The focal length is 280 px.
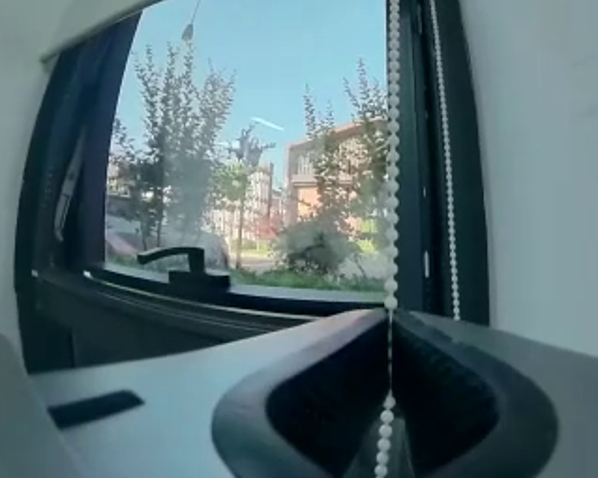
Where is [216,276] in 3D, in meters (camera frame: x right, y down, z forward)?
(-0.125, 0.058, 0.455)

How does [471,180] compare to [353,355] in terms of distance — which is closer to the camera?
[353,355]

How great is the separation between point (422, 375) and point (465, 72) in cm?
23.6

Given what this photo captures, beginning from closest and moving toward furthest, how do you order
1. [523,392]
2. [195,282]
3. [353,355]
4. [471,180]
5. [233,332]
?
1. [523,392]
2. [353,355]
3. [471,180]
4. [233,332]
5. [195,282]

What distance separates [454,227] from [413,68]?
0.177m

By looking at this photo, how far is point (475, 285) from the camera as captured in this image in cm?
19.0

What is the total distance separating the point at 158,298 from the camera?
0.389 m

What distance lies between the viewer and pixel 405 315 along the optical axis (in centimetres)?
9.9

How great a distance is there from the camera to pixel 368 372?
0.097m

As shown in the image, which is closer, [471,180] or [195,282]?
[471,180]

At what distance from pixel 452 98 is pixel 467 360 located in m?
0.213

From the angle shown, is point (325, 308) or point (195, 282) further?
point (195, 282)

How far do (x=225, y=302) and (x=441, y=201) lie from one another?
0.325 meters

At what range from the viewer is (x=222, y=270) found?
0.448 metres

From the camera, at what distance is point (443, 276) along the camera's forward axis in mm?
237

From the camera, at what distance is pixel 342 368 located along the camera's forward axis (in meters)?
0.087

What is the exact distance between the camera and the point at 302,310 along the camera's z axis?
359 millimetres

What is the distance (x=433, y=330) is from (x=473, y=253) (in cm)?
13.8

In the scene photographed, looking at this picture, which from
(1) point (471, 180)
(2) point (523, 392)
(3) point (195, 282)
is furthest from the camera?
(3) point (195, 282)

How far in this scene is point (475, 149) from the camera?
186mm

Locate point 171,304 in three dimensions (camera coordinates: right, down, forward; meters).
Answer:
(-0.162, 0.084, 0.373)

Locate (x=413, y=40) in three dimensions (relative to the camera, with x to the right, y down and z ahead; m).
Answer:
(0.113, -0.215, 0.240)

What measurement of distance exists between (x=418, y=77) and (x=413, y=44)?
0.147 feet
